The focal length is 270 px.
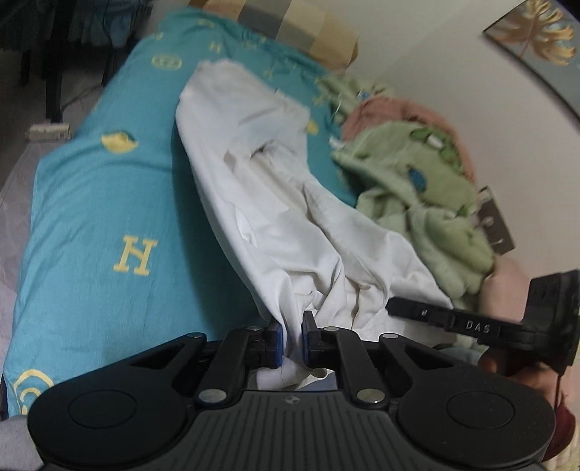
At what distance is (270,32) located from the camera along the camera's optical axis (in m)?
0.777

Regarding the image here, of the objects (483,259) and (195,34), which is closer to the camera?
(483,259)

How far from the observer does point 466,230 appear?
476mm

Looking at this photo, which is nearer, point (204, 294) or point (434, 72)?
point (204, 294)

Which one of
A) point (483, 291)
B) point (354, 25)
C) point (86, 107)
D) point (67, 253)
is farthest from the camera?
point (354, 25)

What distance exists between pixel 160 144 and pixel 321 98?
637mm

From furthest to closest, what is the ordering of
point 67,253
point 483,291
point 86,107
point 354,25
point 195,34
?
point 354,25 > point 86,107 > point 195,34 > point 483,291 > point 67,253

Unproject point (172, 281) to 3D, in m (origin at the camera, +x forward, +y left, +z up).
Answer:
(0.287, 0.135, -0.033)

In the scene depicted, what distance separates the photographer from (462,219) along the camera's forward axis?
0.559m

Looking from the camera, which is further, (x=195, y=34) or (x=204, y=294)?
(x=195, y=34)

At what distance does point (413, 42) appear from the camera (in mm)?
1072

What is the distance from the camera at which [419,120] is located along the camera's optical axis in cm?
66.2

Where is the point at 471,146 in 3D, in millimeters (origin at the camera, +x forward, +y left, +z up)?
(859, -726, 430)

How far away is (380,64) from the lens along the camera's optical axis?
1.223 m

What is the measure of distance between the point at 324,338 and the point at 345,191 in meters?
0.565

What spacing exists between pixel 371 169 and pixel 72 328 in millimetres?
621

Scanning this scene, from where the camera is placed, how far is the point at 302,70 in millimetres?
819

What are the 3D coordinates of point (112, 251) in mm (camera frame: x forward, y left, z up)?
(257, 200, 1)

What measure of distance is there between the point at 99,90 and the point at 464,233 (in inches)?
51.98

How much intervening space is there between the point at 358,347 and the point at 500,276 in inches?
20.76

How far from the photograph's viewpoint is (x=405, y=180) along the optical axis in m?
0.548

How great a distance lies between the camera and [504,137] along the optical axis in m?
0.728

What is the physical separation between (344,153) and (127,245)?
0.554 metres
